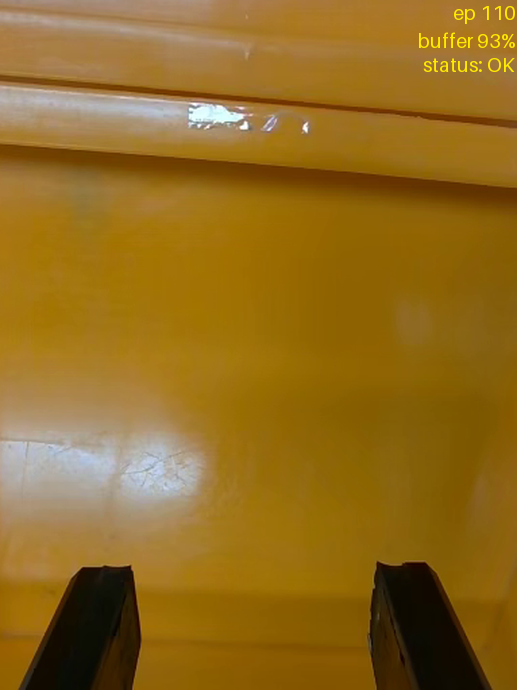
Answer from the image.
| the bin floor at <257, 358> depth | 23.2cm. |
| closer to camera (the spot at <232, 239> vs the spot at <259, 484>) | The spot at <232, 239>. |
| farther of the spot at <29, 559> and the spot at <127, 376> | The spot at <29, 559>. |
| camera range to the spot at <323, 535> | 27.4cm. |
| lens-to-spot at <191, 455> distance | 25.2cm. |
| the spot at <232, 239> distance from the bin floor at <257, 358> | 5.3cm. |
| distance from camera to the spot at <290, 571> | 28.4cm. |
